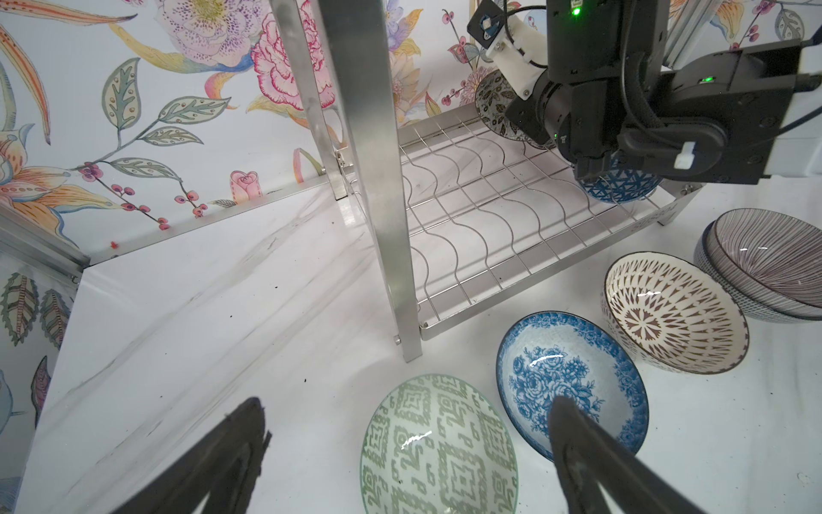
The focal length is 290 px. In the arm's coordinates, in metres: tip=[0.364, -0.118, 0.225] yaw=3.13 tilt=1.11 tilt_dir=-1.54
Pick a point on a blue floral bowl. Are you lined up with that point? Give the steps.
Blue floral bowl: pixel (558, 357)
Where the gripper would land if lowered straight down: (424, 458)
Error right in the image ≈ 0.141 m
Error up in the image ≈ 0.077 m
Image right, in the arm's axes = (cos(yaw), sin(yaw)) = (cos(3.13), sin(3.13)) = (-1.000, 0.012)
Image up, in the arm's axes = (-sin(yaw), cos(yaw)) = (-0.012, -1.000)
Move = error right × image right + error up × image up = 0.141 × (-1.000, 0.012) + 0.077 × (-0.012, -1.000) = (-0.142, -0.075) m
New position = tip + move = (0.364, -0.118) + (-0.142, -0.075) = (0.222, -0.193) m
Distance to move = √((-0.142)² + (-0.075)²) = 0.161 m
Lined up (within 0.02 m)? 0.161 ≥ 0.02, so no
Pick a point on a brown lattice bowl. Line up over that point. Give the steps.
Brown lattice bowl: pixel (677, 324)
Where the gripper would land if lowered straight down: (424, 458)
Error right in the image ≈ 0.268 m
Error up in the image ≈ 0.102 m
Image right, in the arm's axes = (cos(yaw), sin(yaw)) = (cos(3.13), sin(3.13)) = (-1.000, 0.012)
Image up, in the arm's axes = (-sin(yaw), cos(yaw)) = (-0.012, -1.000)
Move = error right × image right + error up × image up = 0.268 × (-1.000, 0.012) + 0.102 × (-0.012, -1.000) = (-0.269, -0.099) m
New position = tip + move = (0.364, -0.118) + (-0.269, -0.099) = (0.095, -0.217) m
Distance to move = √((-0.269)² + (-0.099)²) = 0.287 m
Already lined up (within 0.02 m)? 0.287 ≥ 0.02, so no
